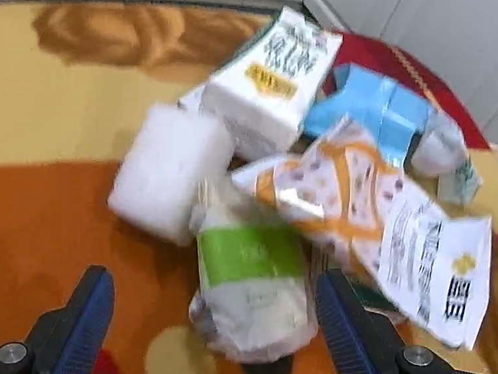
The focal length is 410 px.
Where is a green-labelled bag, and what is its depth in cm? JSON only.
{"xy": [253, 282], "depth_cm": 15.2}
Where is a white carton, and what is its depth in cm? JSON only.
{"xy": [273, 84], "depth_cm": 19.7}
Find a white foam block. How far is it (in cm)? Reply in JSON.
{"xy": [167, 170], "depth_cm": 18.0}
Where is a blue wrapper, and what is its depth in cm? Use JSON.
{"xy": [378, 111], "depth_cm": 22.2}
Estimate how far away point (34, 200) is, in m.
0.195
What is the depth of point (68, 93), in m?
0.247
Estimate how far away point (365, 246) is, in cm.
15.8
